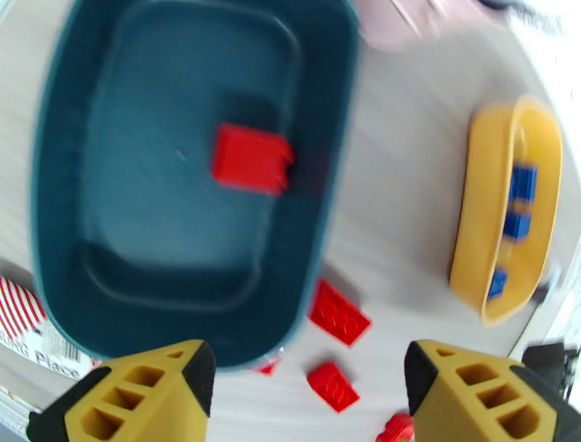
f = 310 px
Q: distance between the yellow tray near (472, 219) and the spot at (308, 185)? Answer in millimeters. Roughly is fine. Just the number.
194

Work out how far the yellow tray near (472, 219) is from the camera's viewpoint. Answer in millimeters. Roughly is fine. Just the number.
272

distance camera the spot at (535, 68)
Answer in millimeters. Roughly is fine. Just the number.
323

